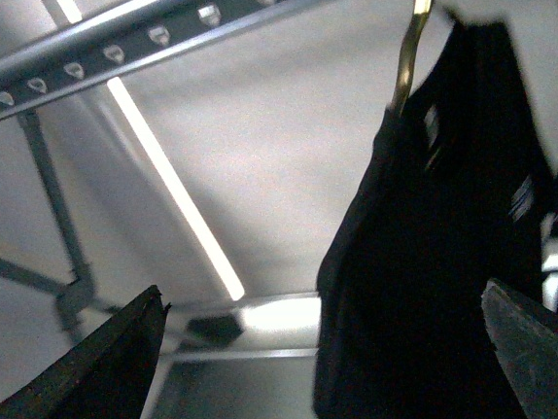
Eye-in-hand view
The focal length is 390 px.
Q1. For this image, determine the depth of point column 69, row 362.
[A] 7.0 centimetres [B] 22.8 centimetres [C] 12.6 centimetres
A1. A

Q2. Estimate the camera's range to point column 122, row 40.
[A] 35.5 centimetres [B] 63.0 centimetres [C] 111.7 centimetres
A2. A

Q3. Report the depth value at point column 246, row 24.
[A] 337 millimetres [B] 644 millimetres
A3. A

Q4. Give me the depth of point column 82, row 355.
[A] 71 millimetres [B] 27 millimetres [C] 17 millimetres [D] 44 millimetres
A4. A

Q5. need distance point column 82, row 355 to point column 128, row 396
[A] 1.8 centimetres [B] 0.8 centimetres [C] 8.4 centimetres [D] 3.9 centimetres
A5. A

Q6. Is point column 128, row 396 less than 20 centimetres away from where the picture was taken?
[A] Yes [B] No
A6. A

